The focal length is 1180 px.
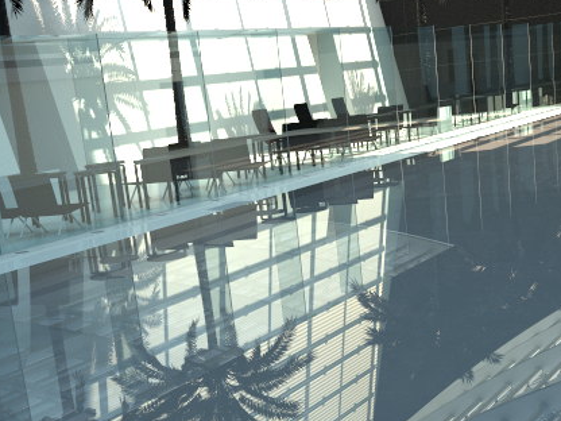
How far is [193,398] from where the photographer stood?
678 cm

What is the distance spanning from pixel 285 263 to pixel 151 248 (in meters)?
3.02

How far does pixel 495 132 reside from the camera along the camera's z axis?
100ft

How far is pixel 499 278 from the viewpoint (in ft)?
31.6

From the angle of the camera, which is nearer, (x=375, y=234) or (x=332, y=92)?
(x=375, y=234)

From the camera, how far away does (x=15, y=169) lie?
51.2 feet

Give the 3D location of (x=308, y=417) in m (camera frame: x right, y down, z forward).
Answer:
(0.15, 1.07, 6.10)

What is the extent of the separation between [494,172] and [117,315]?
424 inches

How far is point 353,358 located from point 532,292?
2113 mm

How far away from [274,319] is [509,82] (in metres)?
27.8

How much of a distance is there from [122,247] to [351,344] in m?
7.57

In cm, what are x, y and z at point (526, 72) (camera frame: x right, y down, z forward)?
(745, -405, 3736)

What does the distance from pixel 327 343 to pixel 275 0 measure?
30836mm

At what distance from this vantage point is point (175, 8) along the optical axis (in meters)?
32.5

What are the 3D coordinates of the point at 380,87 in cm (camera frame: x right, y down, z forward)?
(219, -261, 2688)

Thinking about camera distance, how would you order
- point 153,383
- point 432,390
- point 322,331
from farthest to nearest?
point 322,331
point 153,383
point 432,390

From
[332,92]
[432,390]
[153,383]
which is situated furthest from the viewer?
[332,92]

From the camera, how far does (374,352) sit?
7454 millimetres

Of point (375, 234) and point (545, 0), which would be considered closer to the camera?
point (375, 234)

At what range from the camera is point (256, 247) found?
527 inches

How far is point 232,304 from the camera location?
985cm

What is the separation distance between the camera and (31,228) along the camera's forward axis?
621 inches

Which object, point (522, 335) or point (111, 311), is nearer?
point (522, 335)
